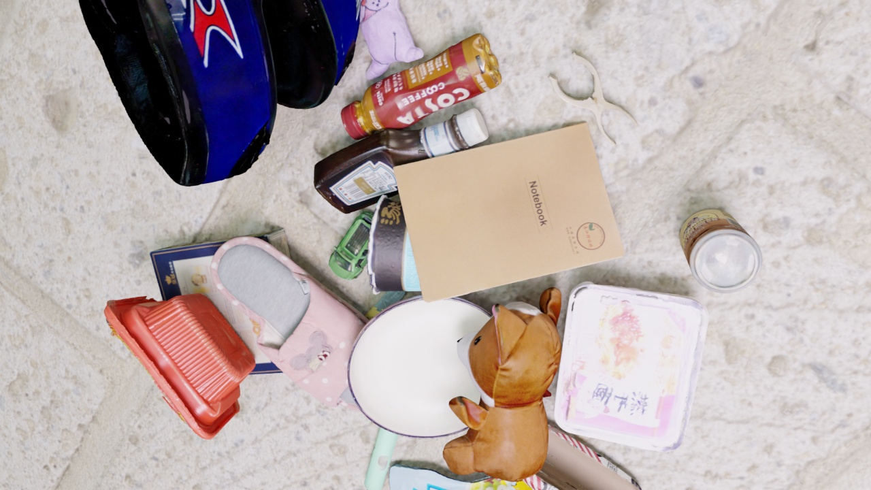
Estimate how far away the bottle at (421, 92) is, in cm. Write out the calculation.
Endpoints: (345, 128), (495, 55)
Physical size ≈ 17.9 cm
Size in pixels = sqrt((495 - 345)^2 + (128 - 55)^2) = 167 px
Focal length ≈ 620 px
Distance = focal length * physical size / size in pixels = 620 * 17.9 / 167 = 66.5 cm
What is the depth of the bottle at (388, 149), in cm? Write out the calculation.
Endpoints: (319, 193), (481, 113)
Physical size ≈ 19.7 cm
Size in pixels = sqrt((481 - 319)^2 + (193 - 113)^2) = 181 px
Distance = focal length * physical size / size in pixels = 620 * 19.7 / 181 = 67.5 cm
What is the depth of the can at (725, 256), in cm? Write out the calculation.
Endpoints: (719, 209), (719, 292)
Physical size ≈ 7.9 cm
Size in pixels = 292 - 209 = 83 px
Distance = focal length * physical size / size in pixels = 620 * 7.9 / 83 = 59.0 cm
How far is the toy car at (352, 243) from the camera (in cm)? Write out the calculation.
Endpoints: (373, 212), (335, 274)
Physical size ≈ 8.6 cm
Size in pixels = sqrt((373 - 335)^2 + (274 - 212)^2) = 73 px
Distance = focal length * physical size / size in pixels = 620 * 8.6 / 73 = 73.0 cm
